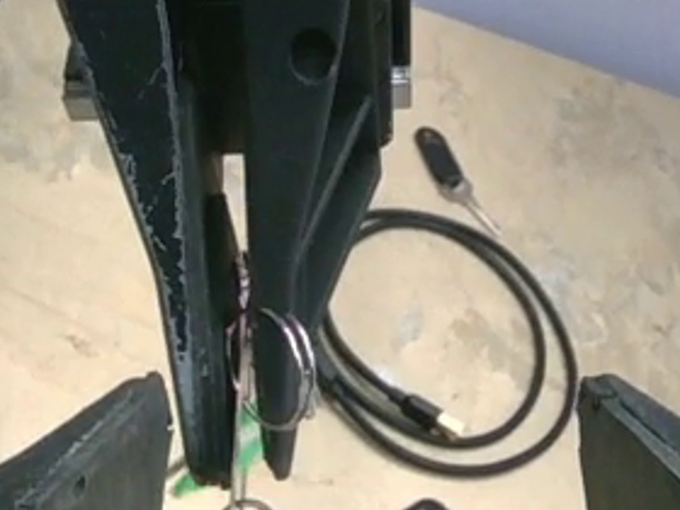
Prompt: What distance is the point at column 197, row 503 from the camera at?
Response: 47.5 centimeters.

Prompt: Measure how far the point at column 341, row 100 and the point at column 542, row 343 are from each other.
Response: 41.2 centimeters.

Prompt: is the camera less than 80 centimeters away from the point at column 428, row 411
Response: Yes.

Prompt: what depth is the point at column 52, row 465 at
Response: 10.6 centimeters.

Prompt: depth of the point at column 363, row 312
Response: 57.0 centimeters.

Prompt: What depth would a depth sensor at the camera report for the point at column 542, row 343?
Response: 60.2 centimeters.

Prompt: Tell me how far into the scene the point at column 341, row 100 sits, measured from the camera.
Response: 21.5 centimeters.

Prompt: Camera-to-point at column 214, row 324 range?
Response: 19.4 centimeters.

